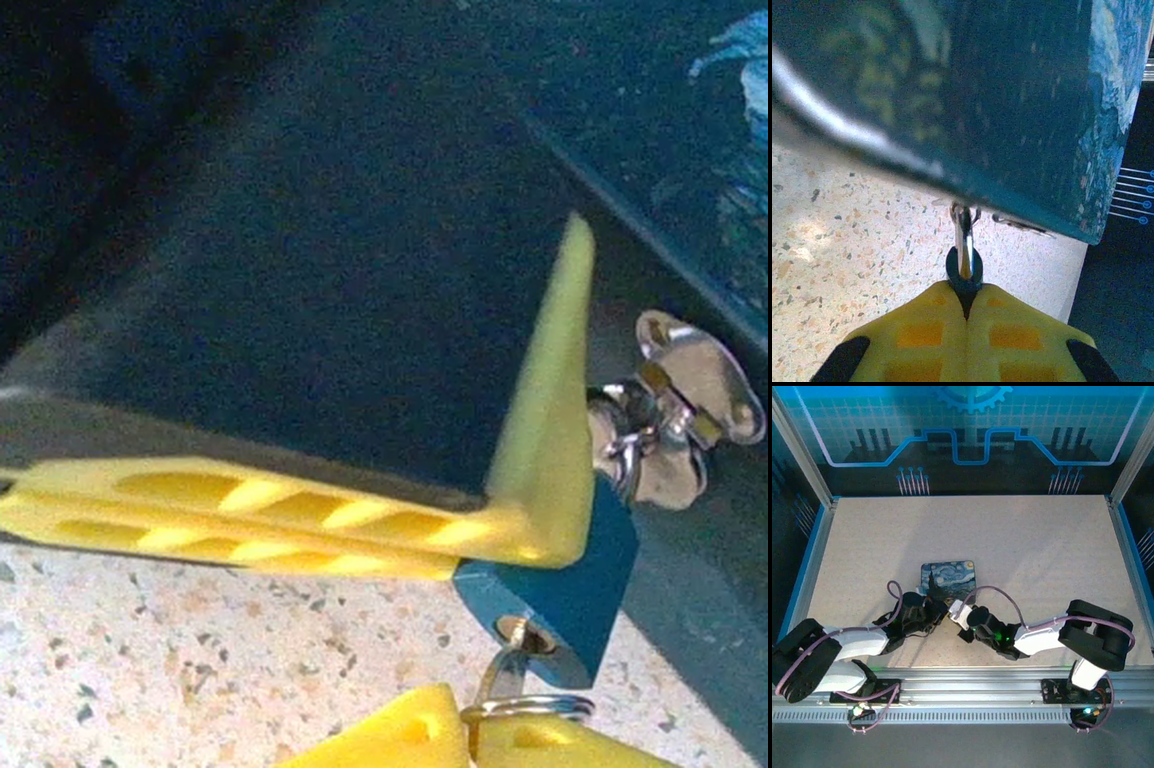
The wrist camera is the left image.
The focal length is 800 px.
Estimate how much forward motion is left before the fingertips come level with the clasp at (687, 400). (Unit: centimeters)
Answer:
3.2
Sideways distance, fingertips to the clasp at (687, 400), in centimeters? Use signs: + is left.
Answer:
-2.9
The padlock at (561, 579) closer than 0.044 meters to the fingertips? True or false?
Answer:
true
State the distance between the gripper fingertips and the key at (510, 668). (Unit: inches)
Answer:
0.4
